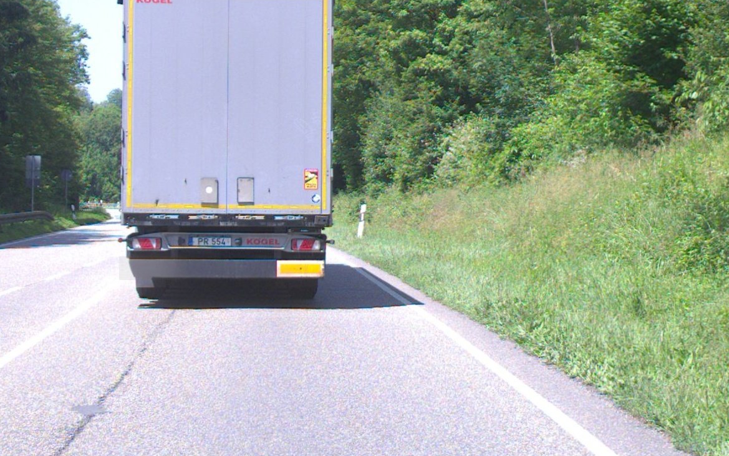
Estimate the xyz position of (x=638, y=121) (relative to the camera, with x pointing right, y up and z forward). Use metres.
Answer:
(5.59, 2.15, 43.72)

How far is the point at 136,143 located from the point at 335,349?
6082mm

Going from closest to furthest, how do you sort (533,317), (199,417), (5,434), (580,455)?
(580,455)
(5,434)
(199,417)
(533,317)

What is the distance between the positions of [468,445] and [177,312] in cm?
1278

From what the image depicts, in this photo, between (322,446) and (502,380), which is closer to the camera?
(322,446)

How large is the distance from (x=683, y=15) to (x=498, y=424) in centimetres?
2640

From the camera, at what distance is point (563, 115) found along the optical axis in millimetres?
56264

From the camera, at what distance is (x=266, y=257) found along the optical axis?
2733 centimetres

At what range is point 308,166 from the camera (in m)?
25.0

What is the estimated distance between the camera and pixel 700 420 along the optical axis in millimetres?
12807

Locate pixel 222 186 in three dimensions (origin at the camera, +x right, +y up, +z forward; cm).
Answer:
(-165, 48, 2489)

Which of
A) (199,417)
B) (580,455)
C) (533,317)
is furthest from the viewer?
(533,317)

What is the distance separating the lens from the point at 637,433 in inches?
508

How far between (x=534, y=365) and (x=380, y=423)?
4677 mm

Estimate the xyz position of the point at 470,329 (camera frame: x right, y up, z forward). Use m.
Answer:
(1.09, -1.04, 22.08)

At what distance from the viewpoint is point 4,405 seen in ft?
46.7

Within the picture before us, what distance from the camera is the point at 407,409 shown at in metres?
14.2

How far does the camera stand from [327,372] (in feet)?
55.2

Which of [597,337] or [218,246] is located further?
[218,246]

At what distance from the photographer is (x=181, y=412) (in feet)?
45.7

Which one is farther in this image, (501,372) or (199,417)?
(501,372)

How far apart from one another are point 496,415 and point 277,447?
2.12 meters

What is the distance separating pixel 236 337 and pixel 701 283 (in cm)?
520
